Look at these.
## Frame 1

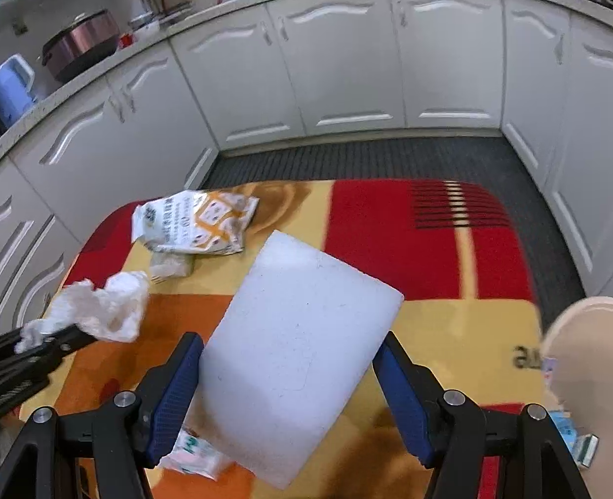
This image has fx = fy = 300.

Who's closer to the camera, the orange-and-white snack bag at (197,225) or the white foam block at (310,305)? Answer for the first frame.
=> The white foam block
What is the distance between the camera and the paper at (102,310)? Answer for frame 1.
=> About 17.4 cm
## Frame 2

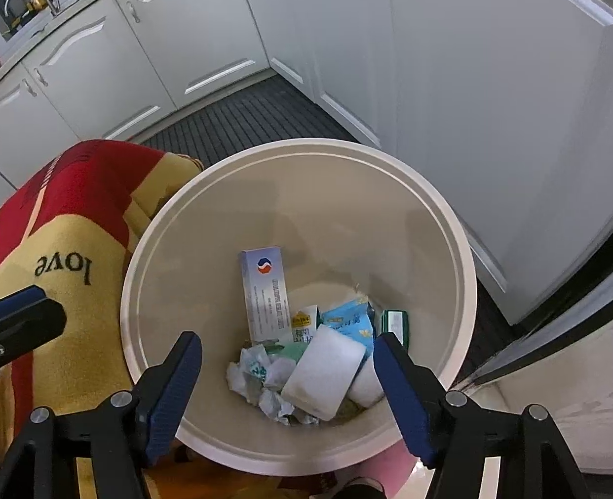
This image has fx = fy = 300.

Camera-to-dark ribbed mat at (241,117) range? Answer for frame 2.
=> About 111.1 cm
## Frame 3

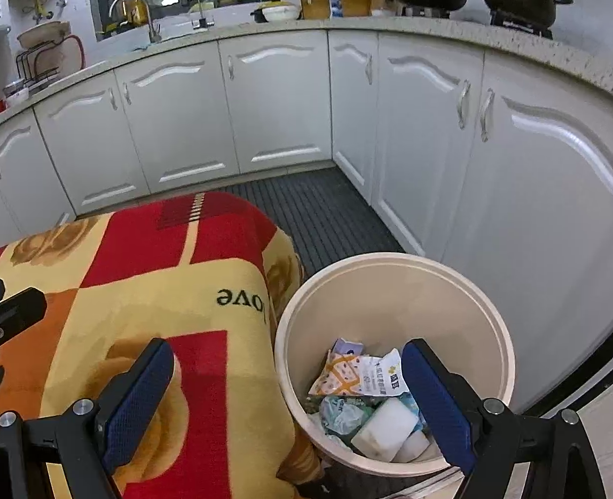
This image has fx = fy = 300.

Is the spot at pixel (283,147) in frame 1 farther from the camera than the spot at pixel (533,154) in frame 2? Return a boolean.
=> True
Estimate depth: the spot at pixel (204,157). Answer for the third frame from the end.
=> About 130.7 cm
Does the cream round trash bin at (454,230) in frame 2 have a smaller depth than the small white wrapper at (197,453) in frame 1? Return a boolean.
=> False
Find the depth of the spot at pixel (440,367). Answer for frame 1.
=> About 18.5 cm
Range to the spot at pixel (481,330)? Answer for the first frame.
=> About 19.4 cm
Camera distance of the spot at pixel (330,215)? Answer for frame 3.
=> About 120.7 cm
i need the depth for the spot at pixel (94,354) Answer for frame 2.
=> About 15.4 cm
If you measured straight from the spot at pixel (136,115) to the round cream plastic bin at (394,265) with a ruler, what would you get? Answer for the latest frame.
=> About 124.7 cm
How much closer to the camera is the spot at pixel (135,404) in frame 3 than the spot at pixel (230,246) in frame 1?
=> 21.7 cm
